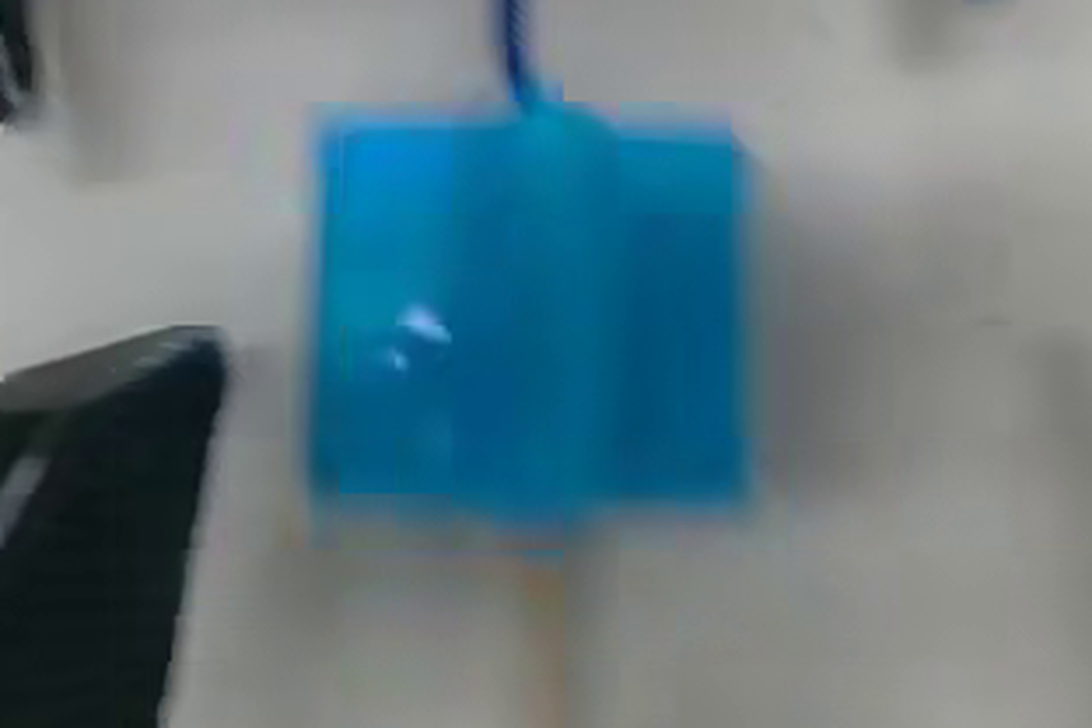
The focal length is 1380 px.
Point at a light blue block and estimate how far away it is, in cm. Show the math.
Location: (530, 285)
Edge pixels: (316, 316), (743, 316)
Span in pixels = 743 − 316 = 427 px
Actual span ≈ 3.2 cm
Depth = focal length × actual span ÷ span in pixels = 1380 × 3.2 ÷ 427 = 10.3 cm
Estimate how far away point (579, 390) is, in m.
0.099
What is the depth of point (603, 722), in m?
0.109
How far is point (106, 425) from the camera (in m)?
0.080
